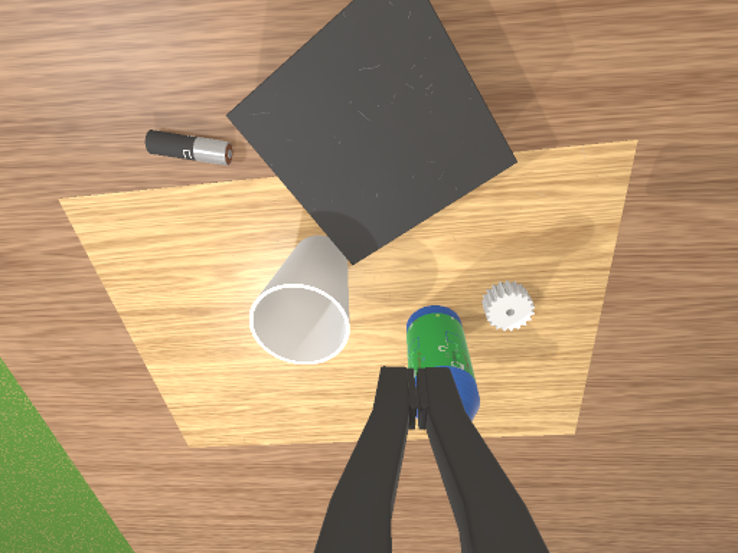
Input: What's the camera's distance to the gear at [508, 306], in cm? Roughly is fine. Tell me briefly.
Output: 42cm.
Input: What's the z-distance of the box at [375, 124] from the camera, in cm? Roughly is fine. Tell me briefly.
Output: About 29cm from the camera.
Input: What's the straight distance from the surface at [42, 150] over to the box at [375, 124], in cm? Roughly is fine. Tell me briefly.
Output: Roughly 33cm.
